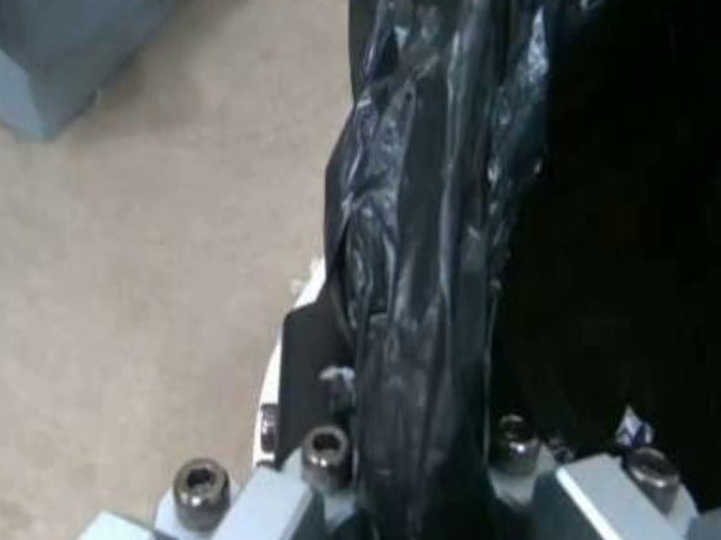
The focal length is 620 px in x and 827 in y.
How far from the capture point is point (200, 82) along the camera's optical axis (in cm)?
74.3

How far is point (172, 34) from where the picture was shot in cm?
78.8

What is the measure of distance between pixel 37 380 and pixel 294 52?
444mm

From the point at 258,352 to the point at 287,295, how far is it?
0.056 metres

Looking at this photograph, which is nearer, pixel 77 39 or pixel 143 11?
pixel 77 39

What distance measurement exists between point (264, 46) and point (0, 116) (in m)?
0.320

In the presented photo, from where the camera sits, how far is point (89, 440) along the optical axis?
19.21 inches

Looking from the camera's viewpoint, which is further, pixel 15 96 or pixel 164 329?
pixel 15 96

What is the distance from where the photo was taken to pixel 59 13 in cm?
53.9

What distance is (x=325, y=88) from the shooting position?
76.1cm

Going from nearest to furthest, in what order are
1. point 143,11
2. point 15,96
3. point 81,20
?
point 81,20 → point 15,96 → point 143,11

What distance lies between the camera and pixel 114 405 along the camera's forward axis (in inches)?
19.98

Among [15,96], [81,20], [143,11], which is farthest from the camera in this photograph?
[143,11]

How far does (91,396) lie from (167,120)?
0.287m

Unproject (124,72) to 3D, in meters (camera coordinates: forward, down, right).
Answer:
(0.740, -0.180, -0.287)

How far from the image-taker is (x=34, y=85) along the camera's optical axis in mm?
612

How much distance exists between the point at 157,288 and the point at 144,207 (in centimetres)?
8.6

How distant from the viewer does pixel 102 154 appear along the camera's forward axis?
26.08 inches

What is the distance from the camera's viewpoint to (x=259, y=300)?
0.584m

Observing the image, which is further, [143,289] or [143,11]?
[143,11]

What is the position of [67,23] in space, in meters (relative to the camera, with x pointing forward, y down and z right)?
(0.547, -0.168, -0.266)

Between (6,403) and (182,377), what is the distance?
148 mm

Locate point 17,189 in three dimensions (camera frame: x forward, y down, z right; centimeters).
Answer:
(62.1, -6.3, -35.9)
